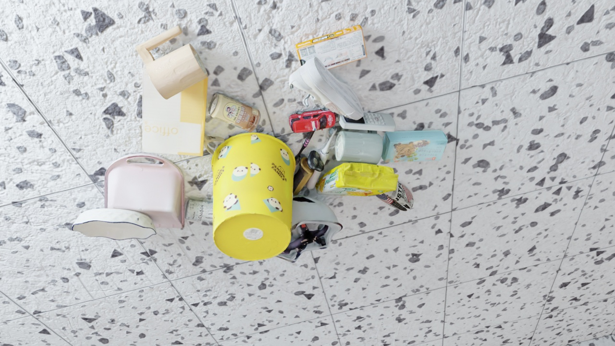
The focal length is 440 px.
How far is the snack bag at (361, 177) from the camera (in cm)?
121.2
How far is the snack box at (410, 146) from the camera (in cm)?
123.3
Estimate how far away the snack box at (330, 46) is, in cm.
100.6
